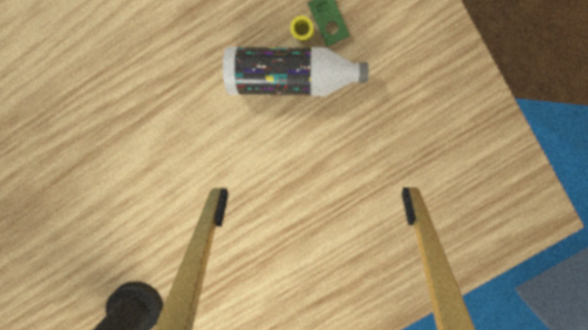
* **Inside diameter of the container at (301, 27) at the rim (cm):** 2.2 centimetres
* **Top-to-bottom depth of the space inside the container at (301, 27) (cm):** 3.4 centimetres
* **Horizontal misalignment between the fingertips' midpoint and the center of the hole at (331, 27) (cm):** 12.1 centimetres
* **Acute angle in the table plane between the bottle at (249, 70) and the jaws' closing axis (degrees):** 1°
